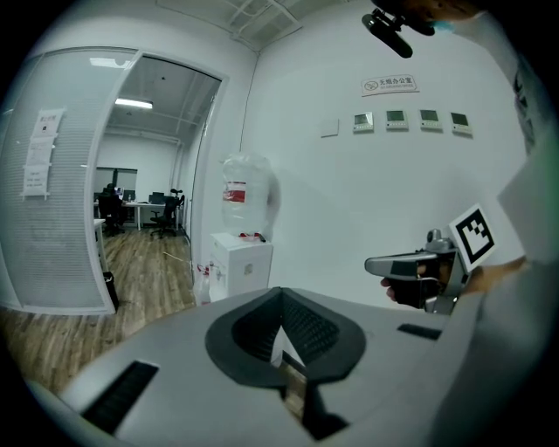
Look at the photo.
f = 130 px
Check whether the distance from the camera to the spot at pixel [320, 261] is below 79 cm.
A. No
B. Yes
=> B.
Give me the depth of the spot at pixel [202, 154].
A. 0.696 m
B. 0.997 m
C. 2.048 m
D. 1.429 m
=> B.
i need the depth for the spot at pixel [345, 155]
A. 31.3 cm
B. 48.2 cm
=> B.
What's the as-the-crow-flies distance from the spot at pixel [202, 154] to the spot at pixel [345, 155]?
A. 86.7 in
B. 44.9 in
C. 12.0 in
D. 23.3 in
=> B.
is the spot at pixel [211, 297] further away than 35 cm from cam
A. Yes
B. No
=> A.
